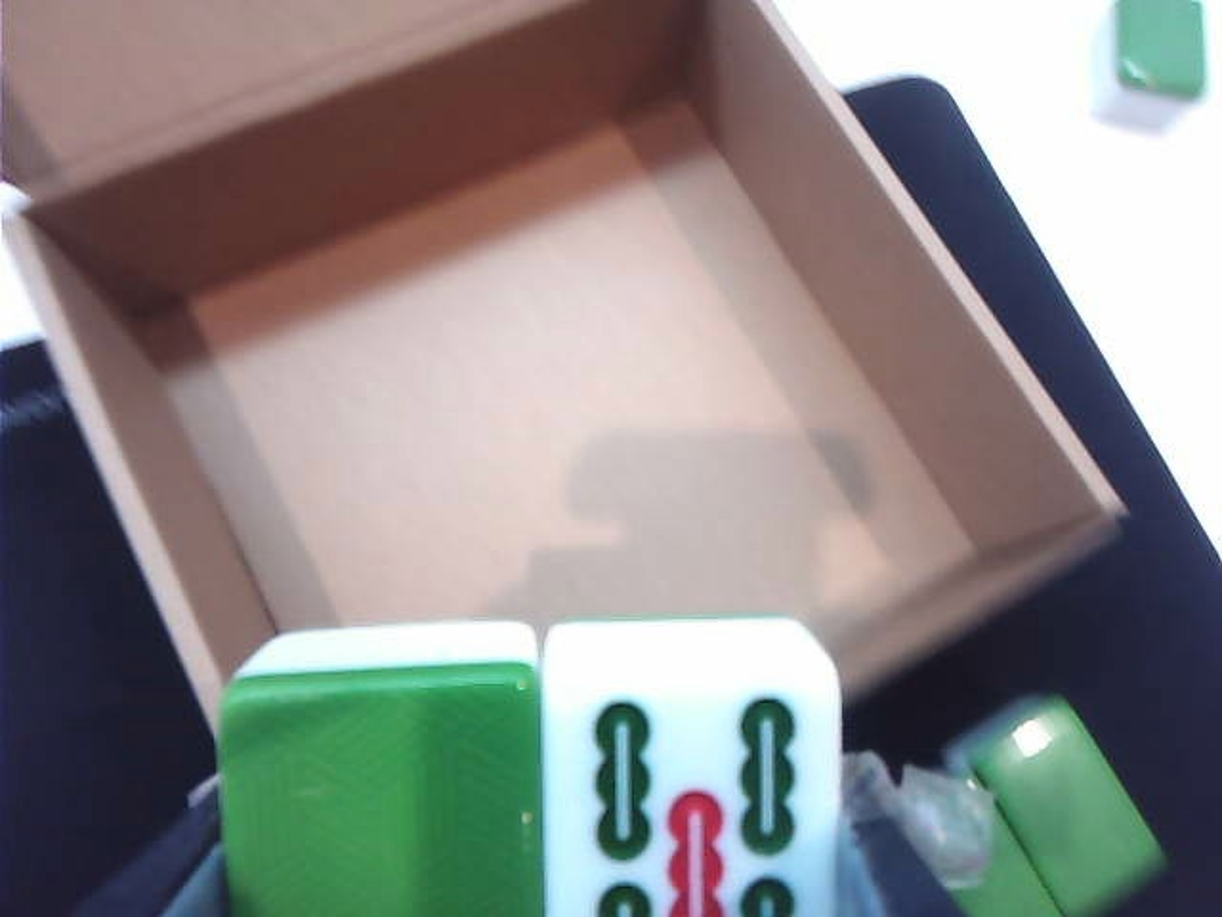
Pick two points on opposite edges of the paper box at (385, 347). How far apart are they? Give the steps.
Actual size: about 21.9 cm
Edges: (55, 358), (996, 327)
Apparent size = sqrt((996 - 55)^2 + (358 - 327)^2) = 942 px
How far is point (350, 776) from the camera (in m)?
0.087
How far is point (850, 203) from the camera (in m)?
0.241
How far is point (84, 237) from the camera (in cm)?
21.7
